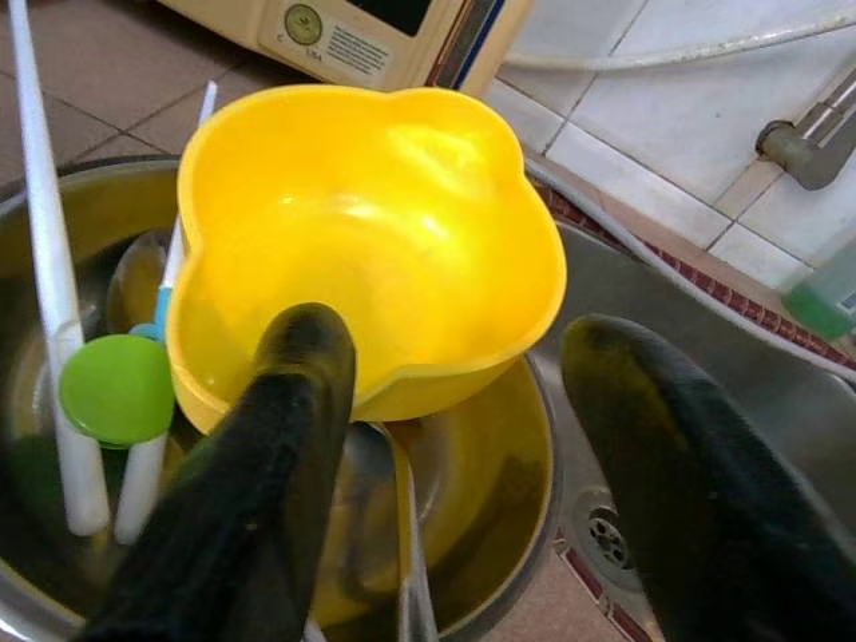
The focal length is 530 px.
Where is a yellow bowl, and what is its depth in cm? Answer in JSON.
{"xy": [388, 207], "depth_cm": 19.9}
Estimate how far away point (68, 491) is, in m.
0.110
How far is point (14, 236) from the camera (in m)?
0.127
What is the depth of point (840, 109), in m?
0.393
